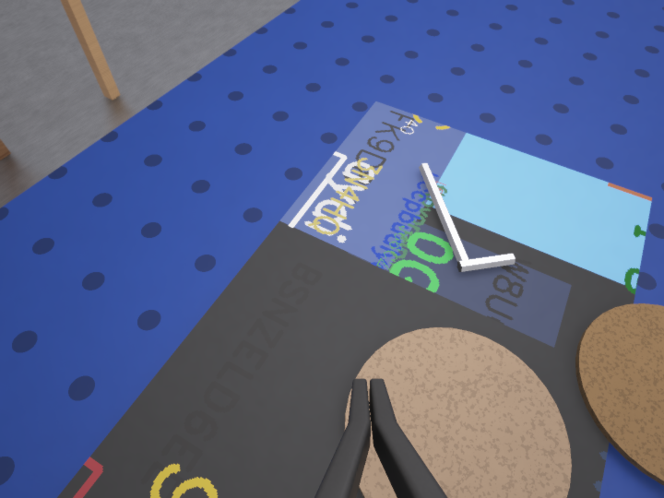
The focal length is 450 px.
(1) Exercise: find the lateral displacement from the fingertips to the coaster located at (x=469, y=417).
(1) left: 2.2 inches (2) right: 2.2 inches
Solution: (2)
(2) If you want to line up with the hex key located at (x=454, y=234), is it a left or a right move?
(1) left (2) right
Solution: (2)
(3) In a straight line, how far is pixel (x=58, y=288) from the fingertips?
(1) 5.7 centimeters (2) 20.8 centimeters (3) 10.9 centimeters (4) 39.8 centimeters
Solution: (2)
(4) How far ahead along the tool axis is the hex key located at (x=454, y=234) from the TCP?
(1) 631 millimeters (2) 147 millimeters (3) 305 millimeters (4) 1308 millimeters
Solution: (2)
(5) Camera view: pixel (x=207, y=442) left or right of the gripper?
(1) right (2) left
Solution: (2)
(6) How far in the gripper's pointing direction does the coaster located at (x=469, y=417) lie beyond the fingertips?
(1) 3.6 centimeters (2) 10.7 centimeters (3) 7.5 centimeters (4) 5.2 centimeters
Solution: (4)
